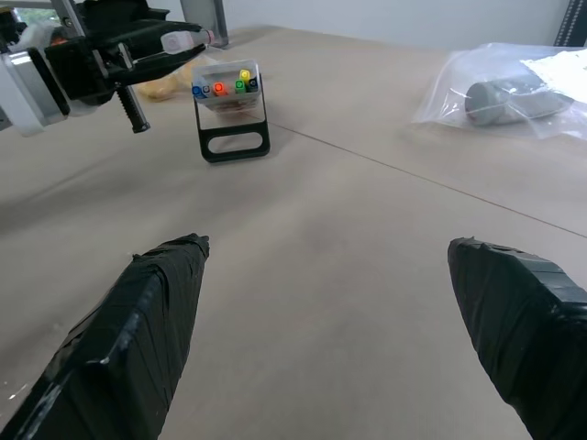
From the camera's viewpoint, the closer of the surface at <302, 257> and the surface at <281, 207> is the surface at <302, 257>.
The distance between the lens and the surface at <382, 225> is 30.4cm.
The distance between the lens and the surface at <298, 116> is 48.0cm.
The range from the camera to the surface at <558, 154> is 36.5cm.
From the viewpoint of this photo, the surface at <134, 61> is 28.3cm away.
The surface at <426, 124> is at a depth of 43.8cm.
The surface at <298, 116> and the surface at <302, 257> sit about 25.8cm from each other.
